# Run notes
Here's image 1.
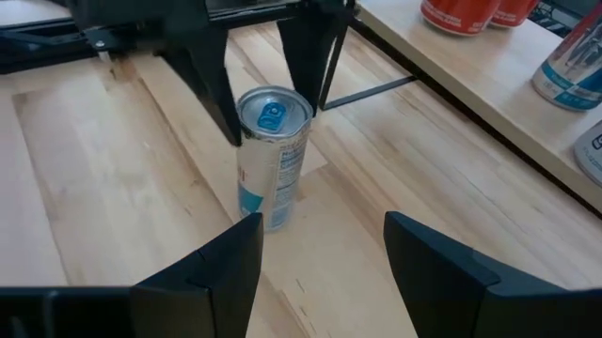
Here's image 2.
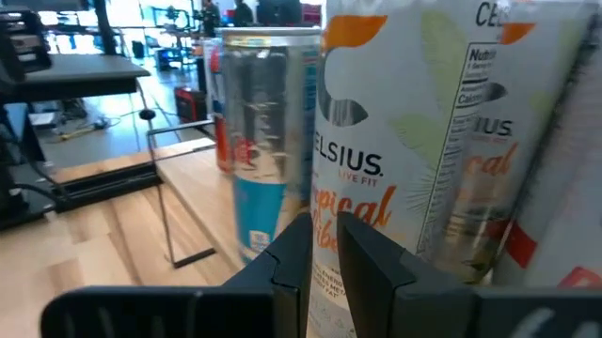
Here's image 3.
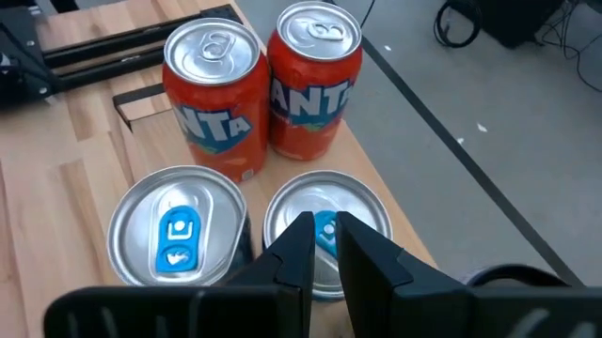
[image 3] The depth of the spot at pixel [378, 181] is 287 millimeters.
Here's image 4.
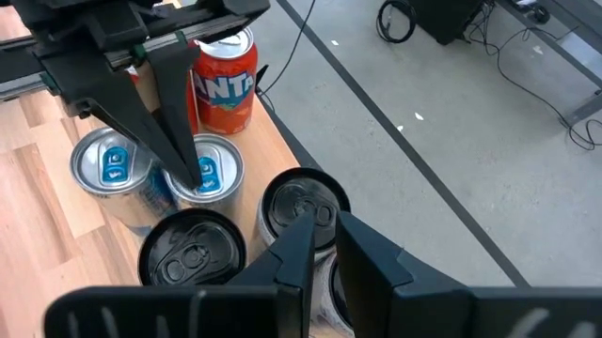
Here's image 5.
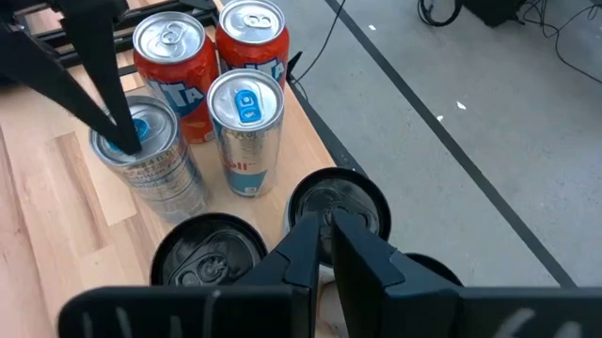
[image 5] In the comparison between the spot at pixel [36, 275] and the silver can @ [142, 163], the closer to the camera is the silver can @ [142, 163].
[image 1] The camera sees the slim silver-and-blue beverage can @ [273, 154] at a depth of 205 millimeters.
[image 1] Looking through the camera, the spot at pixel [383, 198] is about 348 millimeters away.
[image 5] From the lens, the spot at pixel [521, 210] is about 1473 millimeters away.
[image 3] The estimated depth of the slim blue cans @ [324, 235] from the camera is 123 millimeters.
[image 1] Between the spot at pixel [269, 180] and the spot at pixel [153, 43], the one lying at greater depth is the spot at pixel [269, 180].
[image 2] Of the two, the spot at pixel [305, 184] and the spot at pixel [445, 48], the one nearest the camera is the spot at pixel [445, 48].
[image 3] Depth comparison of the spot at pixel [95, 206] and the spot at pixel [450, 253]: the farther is the spot at pixel [450, 253].
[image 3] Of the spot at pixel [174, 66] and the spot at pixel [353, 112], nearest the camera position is the spot at pixel [174, 66].
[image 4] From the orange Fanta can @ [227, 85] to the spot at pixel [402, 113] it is 1698 millimeters.
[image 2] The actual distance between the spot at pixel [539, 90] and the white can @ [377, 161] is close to 94 millimeters.
